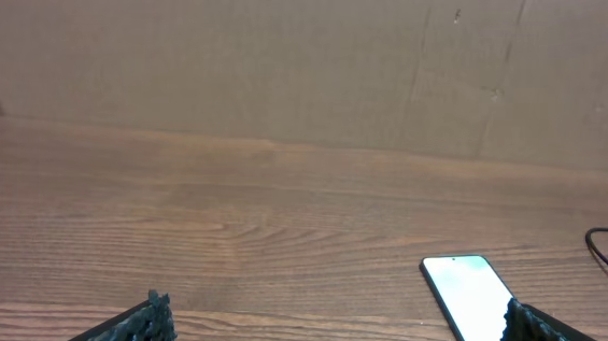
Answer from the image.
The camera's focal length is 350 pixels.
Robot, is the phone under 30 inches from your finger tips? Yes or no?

Yes.

